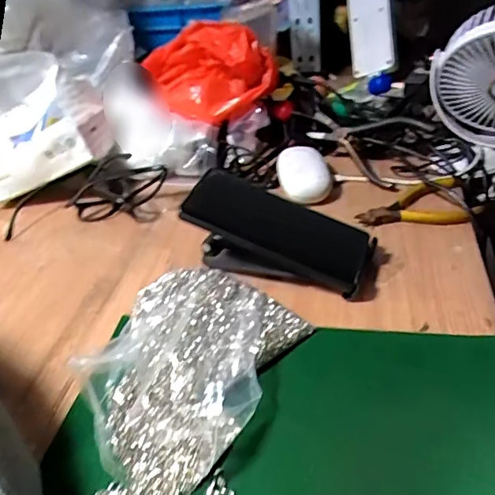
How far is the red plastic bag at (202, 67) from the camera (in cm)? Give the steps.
Opposite edges: (163, 104), (256, 35)
True size parallel to the image plane ≈ 15.2 cm
Size in pixels = sqrt((256 - 163)^2 + (104 - 35)^2) = 116 px
Focal length ≈ 490 px
Depth = focal length * true size / size in pixels = 490 * 15.2 / 116 = 64.2 cm
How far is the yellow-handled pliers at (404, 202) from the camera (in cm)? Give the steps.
Opposite edges: (355, 217), (471, 215)
True size parallel to the image plane ≈ 12.3 cm
Size in pixels = sqrt((471 - 355)^2 + (217 - 215)^2) = 116 px
Depth = focal length * true size / size in pixels = 490 * 12.3 / 116 = 52.0 cm
